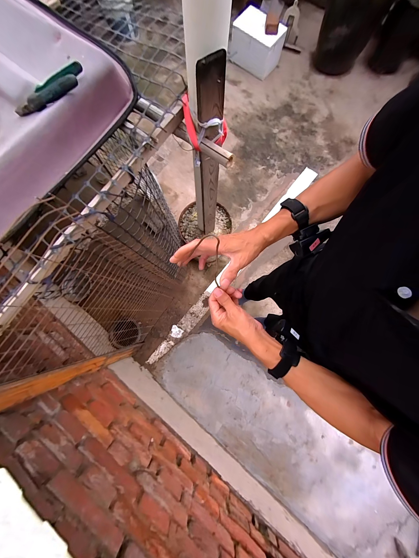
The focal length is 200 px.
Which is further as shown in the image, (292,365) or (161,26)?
(161,26)

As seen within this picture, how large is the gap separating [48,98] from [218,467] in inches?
57.01

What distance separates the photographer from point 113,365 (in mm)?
1092

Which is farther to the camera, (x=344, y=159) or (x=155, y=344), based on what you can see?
(x=344, y=159)

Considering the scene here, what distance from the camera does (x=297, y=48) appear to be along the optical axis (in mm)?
1717

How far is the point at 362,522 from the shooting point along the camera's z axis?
1.093m

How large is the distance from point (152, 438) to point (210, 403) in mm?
448

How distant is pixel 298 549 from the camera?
0.906 m

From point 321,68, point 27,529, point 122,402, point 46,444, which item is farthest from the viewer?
point 321,68

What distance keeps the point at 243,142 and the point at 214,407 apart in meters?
1.875

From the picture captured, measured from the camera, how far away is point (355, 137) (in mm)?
1555

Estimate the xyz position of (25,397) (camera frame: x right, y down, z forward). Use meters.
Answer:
(-0.505, 0.324, 0.551)

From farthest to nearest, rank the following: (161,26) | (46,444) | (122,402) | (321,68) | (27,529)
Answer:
(321,68) > (122,402) > (46,444) > (161,26) > (27,529)

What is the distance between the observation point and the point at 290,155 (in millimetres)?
1535

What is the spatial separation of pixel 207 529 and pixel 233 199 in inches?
65.59

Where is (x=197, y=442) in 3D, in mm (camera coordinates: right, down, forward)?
(-63, 849, 1042)

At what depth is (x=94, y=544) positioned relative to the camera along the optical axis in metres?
0.456

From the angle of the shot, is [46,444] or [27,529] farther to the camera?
[46,444]

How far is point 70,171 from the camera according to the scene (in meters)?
0.409

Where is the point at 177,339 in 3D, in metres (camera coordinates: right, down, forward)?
(-0.208, 0.399, 1.326)

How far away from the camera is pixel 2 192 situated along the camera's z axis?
1.251 ft

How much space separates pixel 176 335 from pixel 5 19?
1345 millimetres

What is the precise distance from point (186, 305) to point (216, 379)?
502 mm
